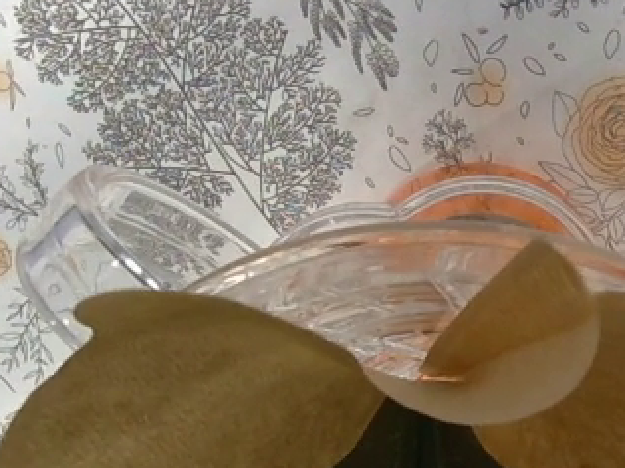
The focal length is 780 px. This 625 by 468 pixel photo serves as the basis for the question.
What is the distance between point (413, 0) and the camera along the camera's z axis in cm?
27.7

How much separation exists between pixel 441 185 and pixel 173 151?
101 mm

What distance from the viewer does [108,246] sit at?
0.31 meters

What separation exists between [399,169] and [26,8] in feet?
0.48

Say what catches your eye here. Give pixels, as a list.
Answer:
- coffee filter (219,415)
- dripper (360,282)

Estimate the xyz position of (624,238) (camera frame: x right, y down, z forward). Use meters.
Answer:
(0.113, 0.001, 0.271)

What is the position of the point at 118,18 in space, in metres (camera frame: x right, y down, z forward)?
(-0.069, -0.077, 0.300)

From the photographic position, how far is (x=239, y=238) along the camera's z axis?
0.966 feet

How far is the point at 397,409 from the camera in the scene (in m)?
0.12

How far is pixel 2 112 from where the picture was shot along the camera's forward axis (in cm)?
31.5

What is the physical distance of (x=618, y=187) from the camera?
10.64 inches

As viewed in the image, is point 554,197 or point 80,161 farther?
point 80,161

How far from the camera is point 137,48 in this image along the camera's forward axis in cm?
30.1

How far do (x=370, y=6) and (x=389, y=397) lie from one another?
185 mm

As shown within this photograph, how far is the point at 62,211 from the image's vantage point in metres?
0.31

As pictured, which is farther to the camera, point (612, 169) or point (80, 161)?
point (80, 161)

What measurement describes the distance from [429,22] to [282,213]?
0.09 metres

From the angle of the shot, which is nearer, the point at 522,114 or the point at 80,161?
the point at 522,114
